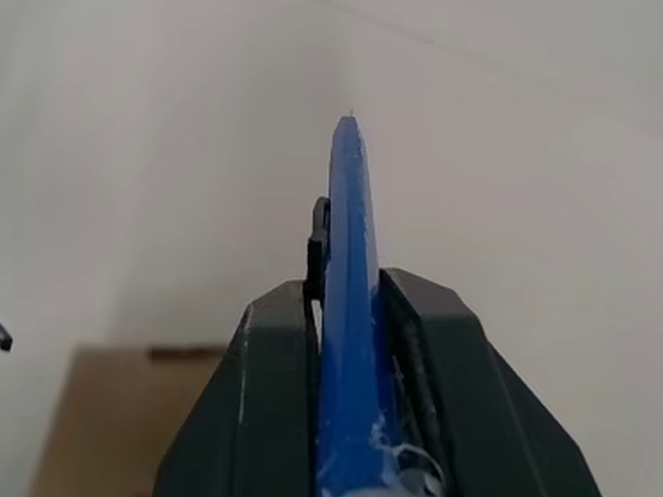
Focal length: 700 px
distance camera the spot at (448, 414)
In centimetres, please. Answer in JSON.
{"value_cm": 6}
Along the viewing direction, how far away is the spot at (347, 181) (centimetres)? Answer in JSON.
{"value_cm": 10}
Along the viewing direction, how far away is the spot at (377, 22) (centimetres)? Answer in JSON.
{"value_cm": 35}
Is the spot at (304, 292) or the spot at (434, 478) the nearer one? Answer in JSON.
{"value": "spot at (434, 478)"}
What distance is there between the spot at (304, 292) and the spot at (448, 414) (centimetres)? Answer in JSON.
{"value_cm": 3}
